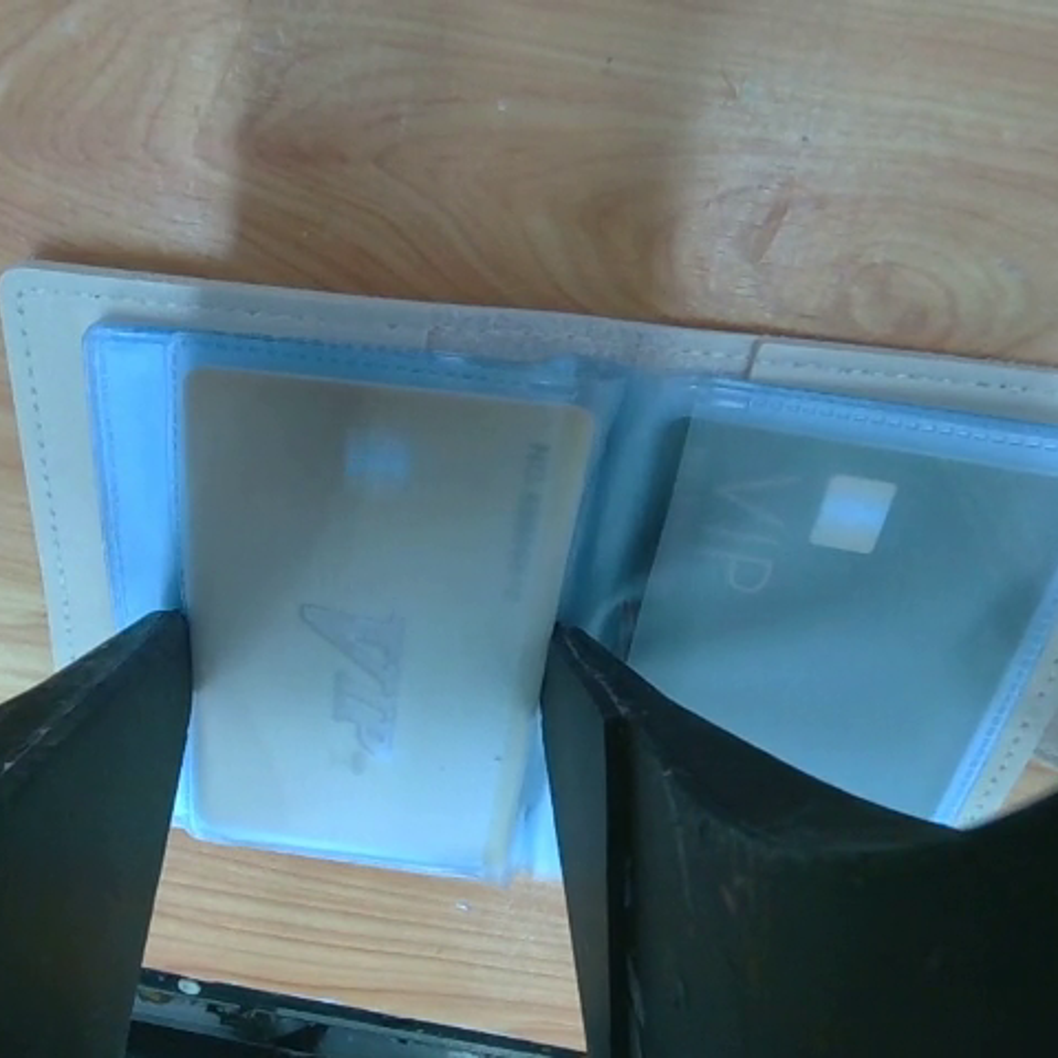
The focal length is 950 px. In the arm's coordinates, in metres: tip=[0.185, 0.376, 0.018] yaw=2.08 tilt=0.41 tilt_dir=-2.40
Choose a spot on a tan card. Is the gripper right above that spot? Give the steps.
Tan card: pixel (380, 494)
Where the gripper would land: (362, 638)
Error right in the image ≈ 0.004 m
Error up in the image ≈ 0.028 m
Image right, in the arm's axes = (cos(yaw), sin(yaw)) = (cos(2.08), sin(2.08)) = (-0.487, 0.873)
Image up, in the arm's axes = (-sin(yaw), cos(yaw)) = (-0.873, -0.487)
Move = error right × image right + error up × image up = 0.004 × (-0.487, 0.873) + 0.028 × (-0.873, -0.487) = (-0.026, -0.010) m
Goal = tip + move = (0.185, 0.376) + (-0.026, -0.010) = (0.159, 0.366) m
Length of the move = √((-0.026)² + (-0.010)²) = 0.028 m
Lined up (within 0.02 m)? 0.028 ≥ 0.02, so no
